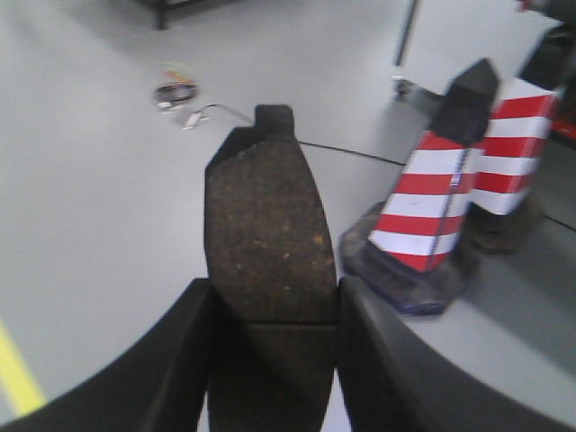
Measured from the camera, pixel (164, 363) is 83 millimeters away.
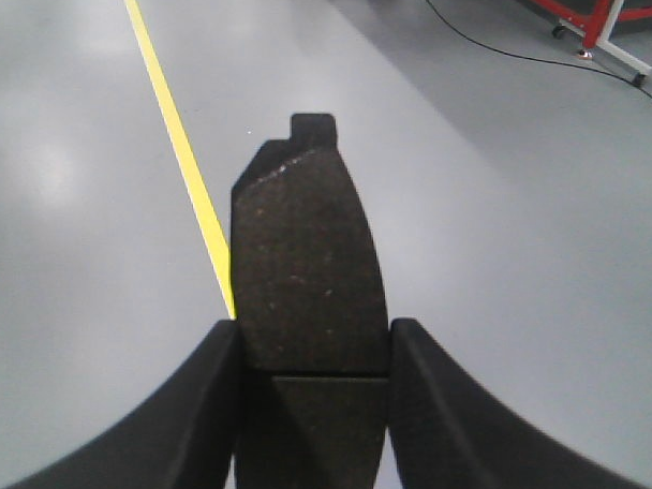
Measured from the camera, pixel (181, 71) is 2232 millimeters away.
